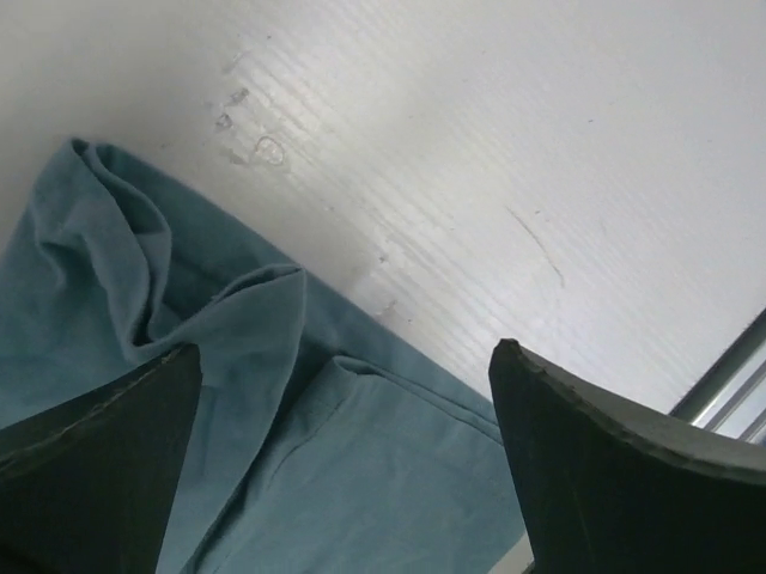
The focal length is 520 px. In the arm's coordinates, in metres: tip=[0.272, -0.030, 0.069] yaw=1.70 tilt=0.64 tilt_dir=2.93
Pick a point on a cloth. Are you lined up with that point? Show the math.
Cloth: at (346, 478)
Spot straight below the gripper: (307, 297)
Gap right in the image ≈ 0.016 m
Gap up in the image ≈ -0.086 m
Image right, in the arm's axes = (cos(yaw), sin(yaw)) = (cos(1.70), sin(1.70)) = (-0.129, 0.992)
Image up, in the arm's axes = (-sin(yaw), cos(yaw)) = (-0.992, -0.129)
Move = gap right * image right + gap up * image up = 0.016 * (-0.129, 0.992) + (-0.086) * (-0.992, -0.129) = (0.083, 0.027) m
Target = tip + move = (0.272, -0.030) + (0.083, 0.027) = (0.355, -0.003) m
Length of the move = sqrt(0.083^2 + 0.027^2) = 0.087 m
Lined up (within 0.02 m)? 0.087 >= 0.02, so no
